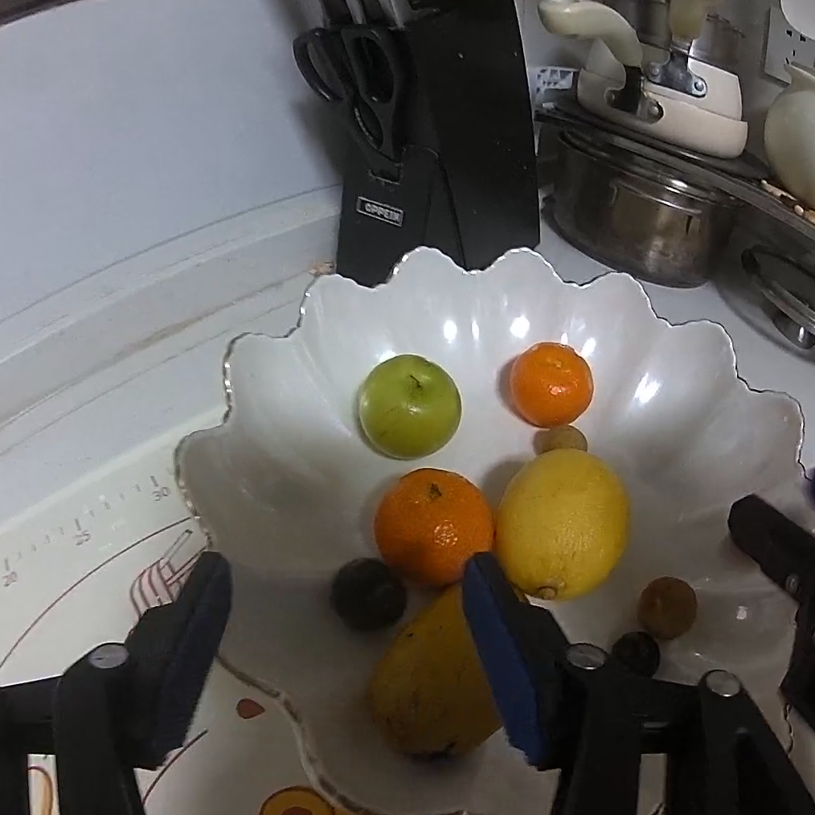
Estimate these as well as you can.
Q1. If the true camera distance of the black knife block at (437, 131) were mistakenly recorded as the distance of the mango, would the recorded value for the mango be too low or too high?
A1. too high

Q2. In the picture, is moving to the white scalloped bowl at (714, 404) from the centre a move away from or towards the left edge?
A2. away from

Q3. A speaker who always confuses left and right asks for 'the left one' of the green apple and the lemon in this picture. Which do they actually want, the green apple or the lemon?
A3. the lemon

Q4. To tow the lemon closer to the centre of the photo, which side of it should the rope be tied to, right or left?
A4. left

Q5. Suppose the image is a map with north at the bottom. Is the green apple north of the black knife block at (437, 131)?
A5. yes

